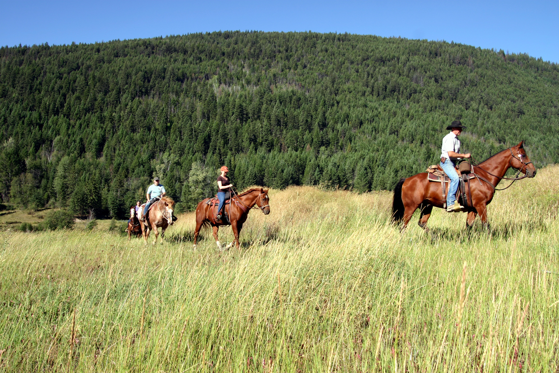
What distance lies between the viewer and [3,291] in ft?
14.1

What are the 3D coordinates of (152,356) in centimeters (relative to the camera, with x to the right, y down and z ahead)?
(-102, 137, 260)

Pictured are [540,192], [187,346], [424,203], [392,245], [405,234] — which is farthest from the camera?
[540,192]

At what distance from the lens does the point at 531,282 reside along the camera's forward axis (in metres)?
2.99

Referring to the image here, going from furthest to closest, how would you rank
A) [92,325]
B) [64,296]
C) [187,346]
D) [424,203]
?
[424,203], [64,296], [92,325], [187,346]

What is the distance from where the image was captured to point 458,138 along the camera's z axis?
26.7 ft

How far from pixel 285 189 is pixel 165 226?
9.75 m

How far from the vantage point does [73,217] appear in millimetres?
74750

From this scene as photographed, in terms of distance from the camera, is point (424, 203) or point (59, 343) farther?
point (424, 203)

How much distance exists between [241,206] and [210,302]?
5885mm

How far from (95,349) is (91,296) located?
1.28 m

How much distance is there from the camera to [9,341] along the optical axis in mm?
3068

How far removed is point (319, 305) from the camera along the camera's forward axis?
133 inches

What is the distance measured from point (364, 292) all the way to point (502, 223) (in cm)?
622

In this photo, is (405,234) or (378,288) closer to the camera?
(378,288)

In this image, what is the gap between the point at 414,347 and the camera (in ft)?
8.81

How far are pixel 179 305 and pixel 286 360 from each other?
1.35 m

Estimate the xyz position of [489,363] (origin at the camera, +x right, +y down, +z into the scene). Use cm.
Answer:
(138, 116, 211)

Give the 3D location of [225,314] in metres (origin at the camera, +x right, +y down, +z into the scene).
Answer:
(-0.54, 1.28, 3.22)

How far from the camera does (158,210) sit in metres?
11.4

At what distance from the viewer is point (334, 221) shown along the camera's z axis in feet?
31.1

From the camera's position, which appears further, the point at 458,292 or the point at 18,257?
the point at 18,257

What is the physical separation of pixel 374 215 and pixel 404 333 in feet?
22.4
